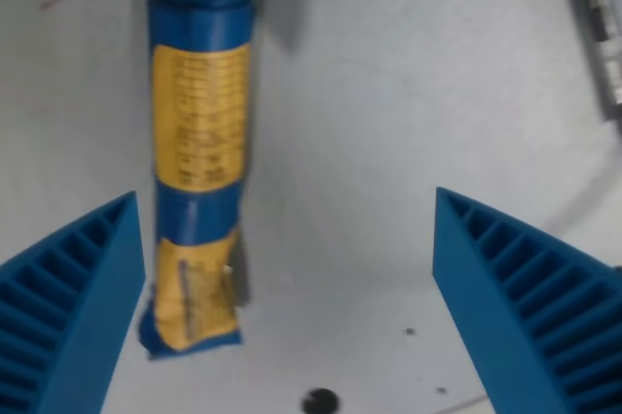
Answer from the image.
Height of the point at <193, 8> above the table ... 1.4 inches.
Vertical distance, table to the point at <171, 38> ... 1.2 inches.
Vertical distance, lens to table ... 10.6 inches.
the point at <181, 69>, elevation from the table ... 1.3 inches.
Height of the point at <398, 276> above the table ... 0.0 inches.
